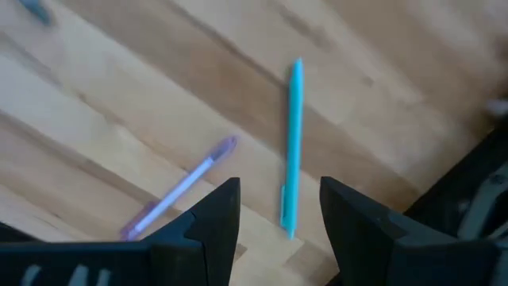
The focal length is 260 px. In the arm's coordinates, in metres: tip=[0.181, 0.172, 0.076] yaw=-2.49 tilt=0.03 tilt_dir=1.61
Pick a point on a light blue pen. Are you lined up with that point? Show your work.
Light blue pen: pixel (290, 187)
Where the gripper would land: (275, 123)
Offset right in the image ≈ 0.014 m
Offset up in the image ≈ -0.055 m
Image right, in the arm's axes = (cos(yaw), sin(yaw)) = (cos(-2.49), sin(-2.49)) = (-0.795, -0.606)
Image up, in the arm's axes = (-sin(yaw), cos(yaw)) = (0.606, -0.795)
Move = offset right × image right + offset up × image up = 0.014 × (-0.795, -0.606) + (-0.055) × (0.606, -0.795) = (-0.044, 0.035) m
New position = tip + move = (0.181, 0.172) + (-0.044, 0.035) = (0.137, 0.207) m
Length of the move = √((-0.044)² + 0.035²) = 0.056 m
Lined up (within 0.02 m)? 0.056 ≥ 0.02, so no
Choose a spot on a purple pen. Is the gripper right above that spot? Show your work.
Purple pen: pixel (141, 222)
Where the gripper would land: (275, 123)
Offset right in the image ≈ -0.111 m
Offset up in the image ≈ -0.085 m
Image right, in the arm's axes = (cos(yaw), sin(yaw)) = (cos(-2.49), sin(-2.49)) = (-0.795, -0.606)
Image up, in the arm's axes = (-sin(yaw), cos(yaw)) = (0.606, -0.795)
Move = offset right × image right + offset up × image up = -0.111 × (-0.795, -0.606) + (-0.085) × (0.606, -0.795) = (0.037, 0.135) m
New position = tip + move = (0.181, 0.172) + (0.037, 0.135) = (0.218, 0.307) m
Length of the move = √(0.037² + 0.135²) = 0.140 m
Lined up (within 0.02 m)? 0.140 ≥ 0.02, so no
